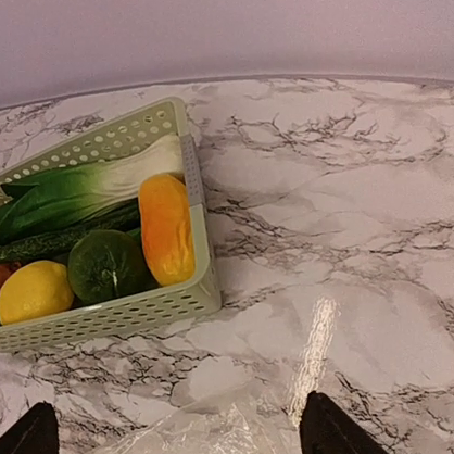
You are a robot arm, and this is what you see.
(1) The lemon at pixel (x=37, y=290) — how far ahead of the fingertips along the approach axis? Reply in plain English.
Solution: 8.1 inches more.
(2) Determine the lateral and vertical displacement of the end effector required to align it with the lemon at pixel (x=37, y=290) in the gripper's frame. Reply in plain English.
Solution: Shift 4.8 inches left and 3.9 inches down.
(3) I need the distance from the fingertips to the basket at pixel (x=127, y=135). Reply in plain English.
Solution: I estimate 13.6 inches.
